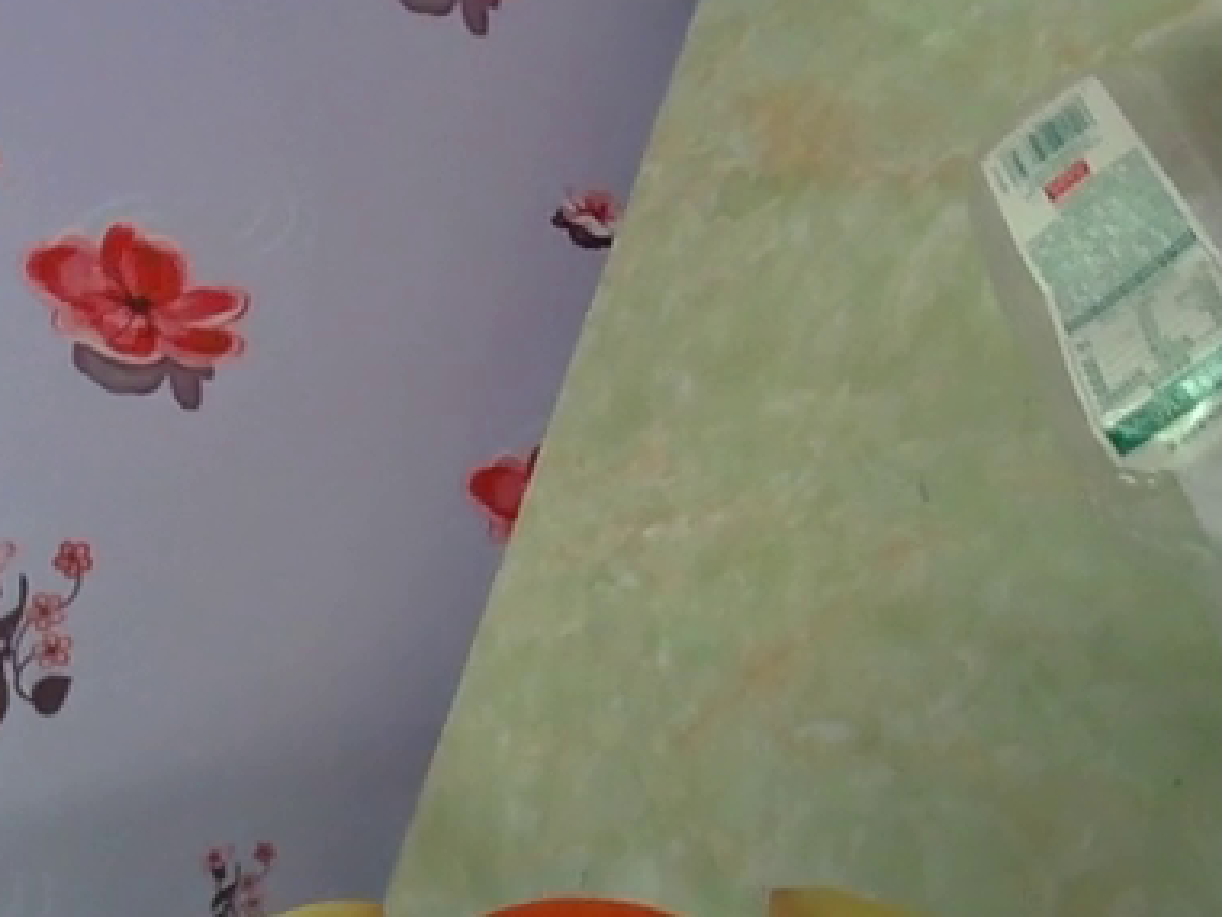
Seen from the camera, the green-white label located at (1162, 339) lies at a depth of 28.3 cm.
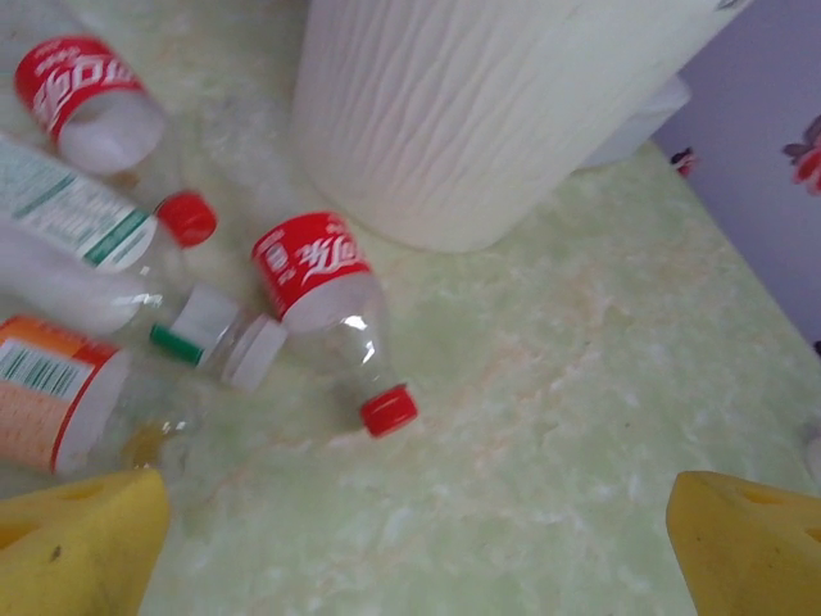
Seen from the camera, the bottle located at (104, 122) lies at a depth of 27.8 cm.
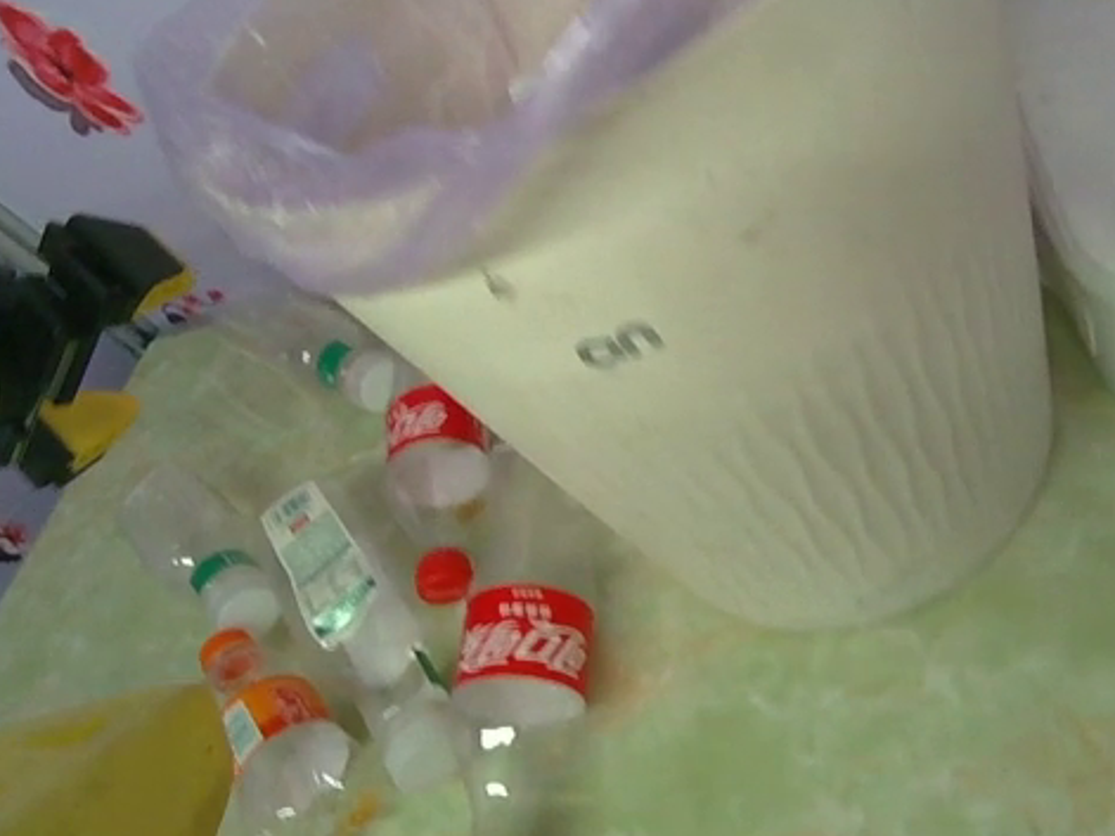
Seen from the camera, the white-capped bottle located at (190, 536) lies at a depth of 59.3 cm.
